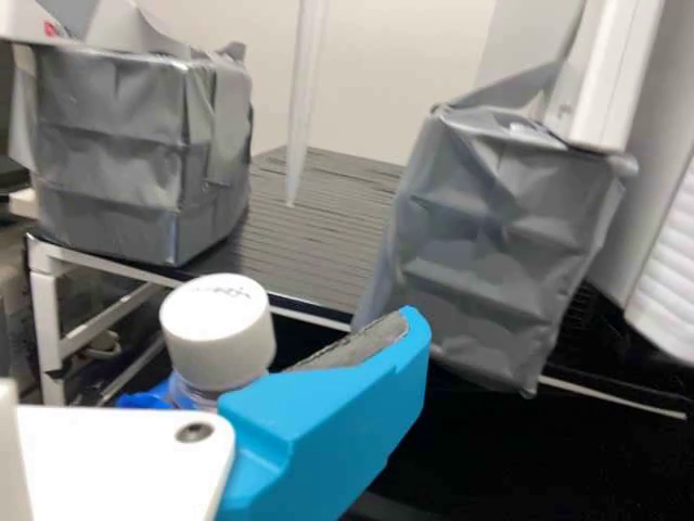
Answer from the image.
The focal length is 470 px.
Operator: Tell me the distance from the camera to the bottle at pixel column 201, row 375. No need to be exact.
Robot: 17 cm.
Operator: What is the depth value of the white cap at pixel column 218, row 315? No need to be exact.
Robot: 17 cm.
Operator: Give the range difference of point column 654, row 104 relative to point column 633, row 42. No need to be exact.
Robot: 5 cm.
Operator: Point column 383, row 92 or point column 209, row 293: which one is nearer the camera?
Robot: Point column 209, row 293.
Operator: Point column 365, row 140 and point column 626, row 360: which one is nearer to the camera?
Robot: Point column 626, row 360.
Operator: the depth at point column 194, row 16? No need to be exact.
Robot: 74 cm.
Operator: Please compute the straight-line distance between the white cap at pixel column 218, row 315 and the bottle at pixel column 201, row 375. No need to be exact.
Robot: 2 cm.
